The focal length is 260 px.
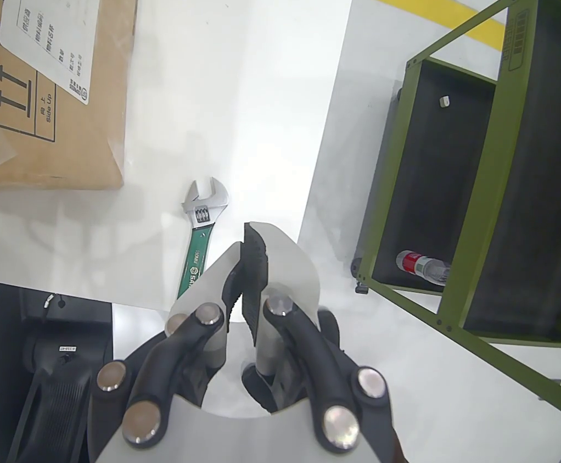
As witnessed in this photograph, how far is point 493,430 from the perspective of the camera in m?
1.244

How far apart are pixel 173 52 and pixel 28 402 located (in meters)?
0.804

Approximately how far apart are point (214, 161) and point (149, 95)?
0.083 meters

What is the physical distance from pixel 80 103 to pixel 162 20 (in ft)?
0.425

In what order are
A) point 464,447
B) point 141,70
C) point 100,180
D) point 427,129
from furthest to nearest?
point 464,447
point 427,129
point 141,70
point 100,180

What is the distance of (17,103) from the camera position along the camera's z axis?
100 mm

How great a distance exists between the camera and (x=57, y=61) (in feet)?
0.406

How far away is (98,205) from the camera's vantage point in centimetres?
23.3

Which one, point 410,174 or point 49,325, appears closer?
point 49,325

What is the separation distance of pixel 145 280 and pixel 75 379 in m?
0.571

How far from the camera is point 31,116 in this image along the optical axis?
0.361 ft

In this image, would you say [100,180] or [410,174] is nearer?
[100,180]

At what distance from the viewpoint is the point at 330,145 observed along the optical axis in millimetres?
880

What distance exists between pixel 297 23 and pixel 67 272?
323mm

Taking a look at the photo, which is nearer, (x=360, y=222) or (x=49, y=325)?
(x=49, y=325)

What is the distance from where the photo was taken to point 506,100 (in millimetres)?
490

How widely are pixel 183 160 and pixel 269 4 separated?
162mm

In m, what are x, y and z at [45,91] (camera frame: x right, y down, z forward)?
(-0.120, -0.072, 0.118)

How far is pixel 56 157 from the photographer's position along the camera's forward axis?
0.435 feet

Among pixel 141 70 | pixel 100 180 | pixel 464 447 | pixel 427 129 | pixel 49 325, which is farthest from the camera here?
pixel 464 447

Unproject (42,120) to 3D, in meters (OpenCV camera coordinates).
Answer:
(-0.121, -0.058, 0.118)

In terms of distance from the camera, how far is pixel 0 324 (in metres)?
0.451

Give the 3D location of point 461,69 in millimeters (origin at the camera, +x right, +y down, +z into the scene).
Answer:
(508, -456, 779)
